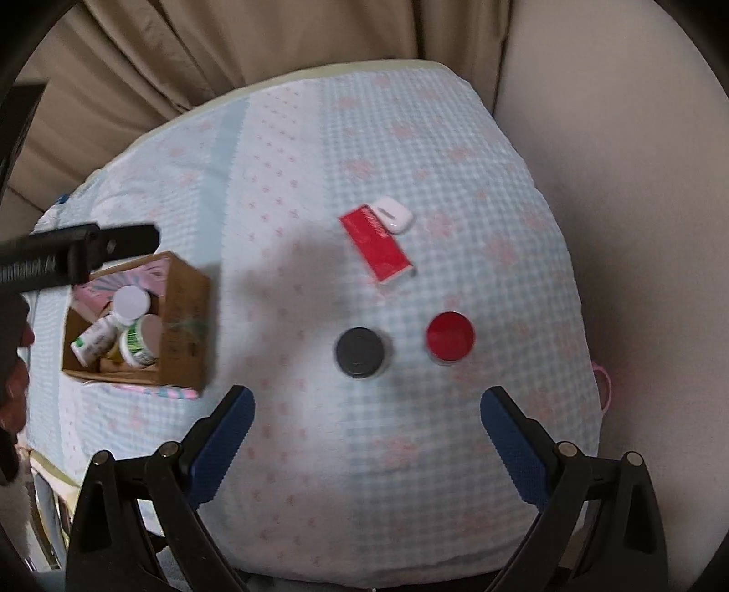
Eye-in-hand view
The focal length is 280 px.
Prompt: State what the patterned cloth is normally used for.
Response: Covering and protecting a surface

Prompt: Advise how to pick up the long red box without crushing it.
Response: Grip its sides gently

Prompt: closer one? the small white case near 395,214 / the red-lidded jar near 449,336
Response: The red-lidded jar

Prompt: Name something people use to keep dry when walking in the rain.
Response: An umbrella

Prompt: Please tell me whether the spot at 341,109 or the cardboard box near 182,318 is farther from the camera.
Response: The spot at 341,109

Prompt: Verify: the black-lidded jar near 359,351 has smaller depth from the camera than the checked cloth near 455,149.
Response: Yes

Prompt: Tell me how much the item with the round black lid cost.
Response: I can't tell its price from the photo.

